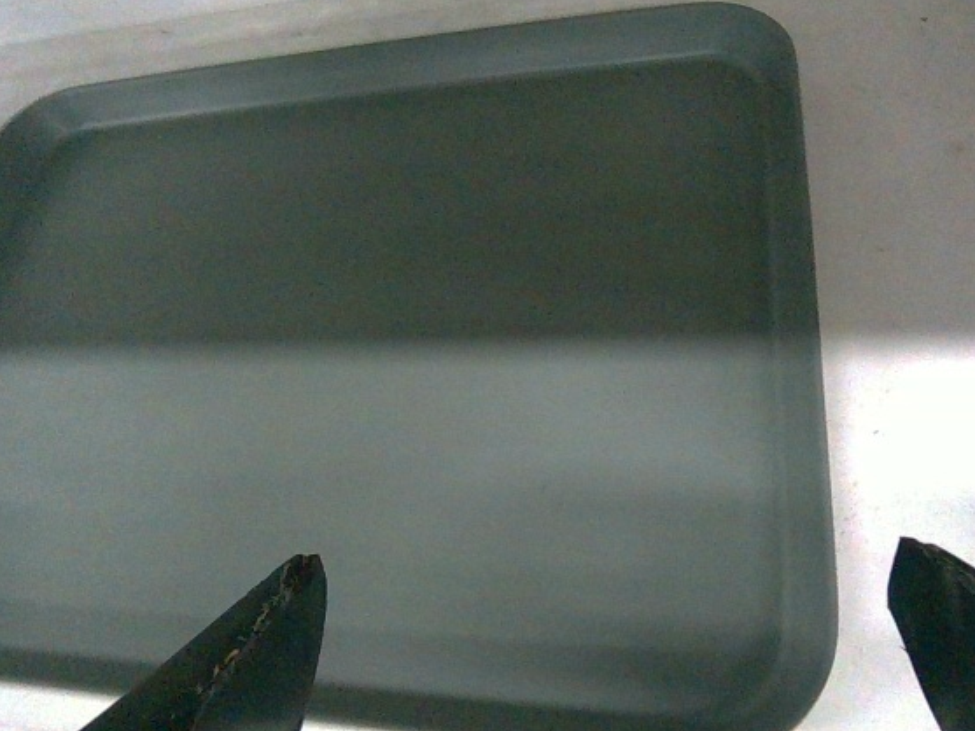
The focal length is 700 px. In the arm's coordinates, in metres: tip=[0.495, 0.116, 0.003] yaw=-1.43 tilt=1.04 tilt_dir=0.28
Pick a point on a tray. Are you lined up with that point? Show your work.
Tray: pixel (406, 333)
Spot straight below the gripper: (650, 657)
Offset right in the picture ≈ -0.071 m
Offset up in the picture ≈ 0.101 m
Picture right, in the arm's axes = (cos(yaw), sin(yaw)) = (cos(-1.43), sin(-1.43)) = (0.140, -0.990)
Picture up, in the arm's axes = (-sin(yaw), cos(yaw)) = (0.990, 0.140)
Move = offset right · picture right + offset up · picture up = -0.071 · (0.140, -0.990) + 0.101 · (0.990, 0.140) = (0.090, 0.084) m
Target = tip + move = (0.495, 0.116) + (0.090, 0.084) = (0.585, 0.200) m
Distance to move = √(0.090² + 0.084²) = 0.123 m
Lined up (within 0.02 m)? 0.123 ≥ 0.02, so no
